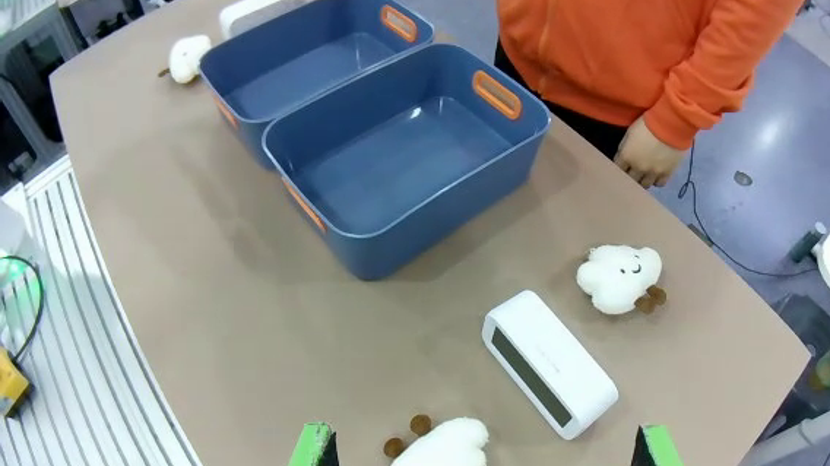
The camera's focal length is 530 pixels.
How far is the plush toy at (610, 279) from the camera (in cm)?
56.9
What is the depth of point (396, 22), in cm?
68.0
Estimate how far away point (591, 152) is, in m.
0.66
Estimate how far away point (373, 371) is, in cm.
51.0
